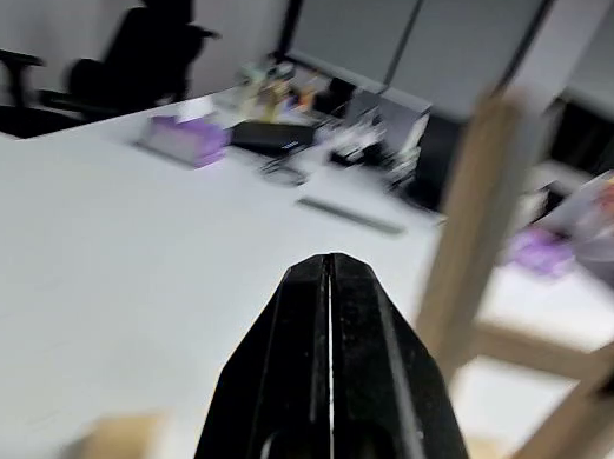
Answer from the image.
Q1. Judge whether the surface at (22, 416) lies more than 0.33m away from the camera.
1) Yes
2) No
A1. 2)

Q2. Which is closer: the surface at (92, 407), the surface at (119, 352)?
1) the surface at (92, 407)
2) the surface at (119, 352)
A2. 1)

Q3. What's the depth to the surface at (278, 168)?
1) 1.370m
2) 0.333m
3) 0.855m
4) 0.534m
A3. 3)

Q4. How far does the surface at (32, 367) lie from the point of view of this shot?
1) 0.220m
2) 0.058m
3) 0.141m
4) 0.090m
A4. 1)

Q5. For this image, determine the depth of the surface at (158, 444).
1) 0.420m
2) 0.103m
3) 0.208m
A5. 3)

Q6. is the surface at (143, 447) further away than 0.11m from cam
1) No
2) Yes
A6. 2)

